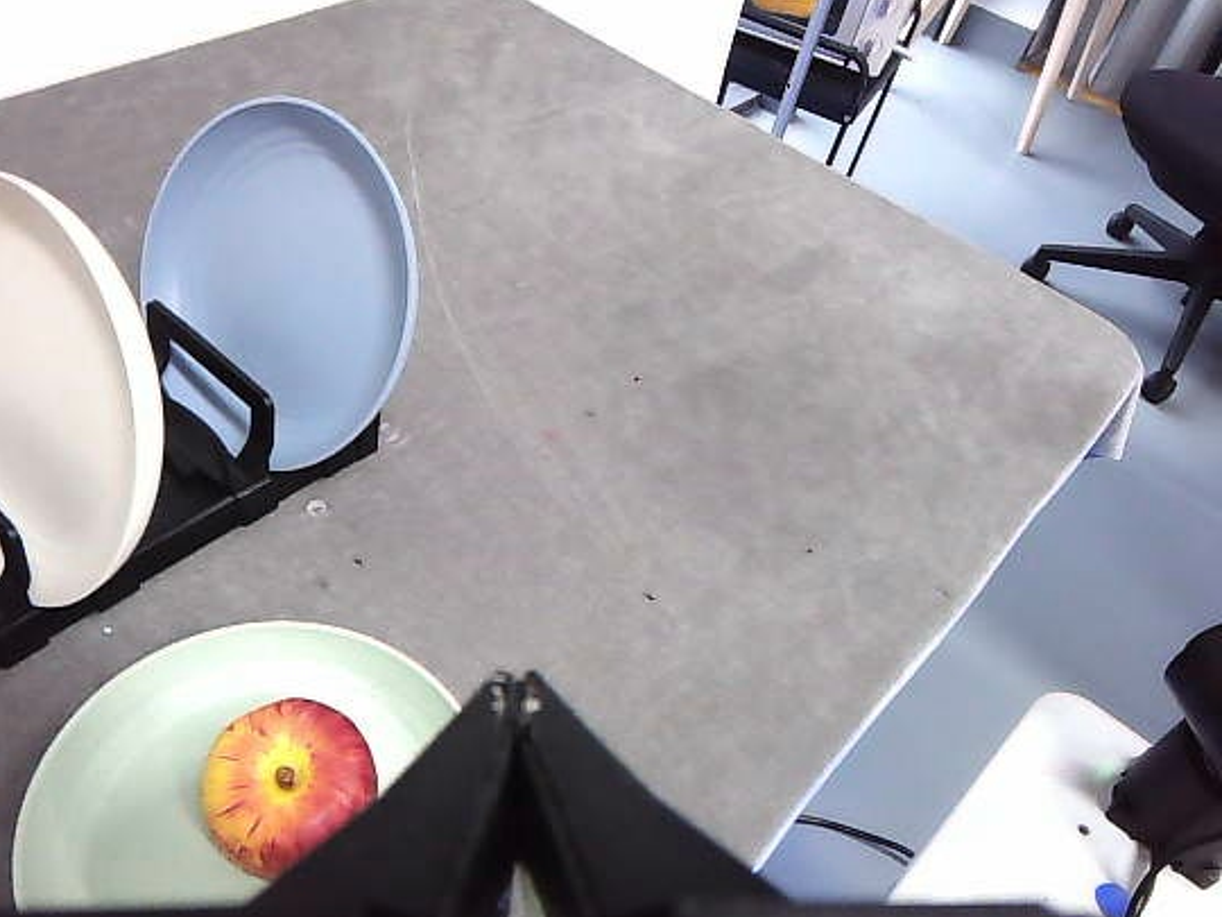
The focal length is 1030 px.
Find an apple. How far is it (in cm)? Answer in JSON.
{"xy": [288, 775], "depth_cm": 42.4}
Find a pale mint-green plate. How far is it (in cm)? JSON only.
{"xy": [107, 827], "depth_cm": 46.1}
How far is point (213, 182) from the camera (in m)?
0.578
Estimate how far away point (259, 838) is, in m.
0.419
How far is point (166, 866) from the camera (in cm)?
45.4
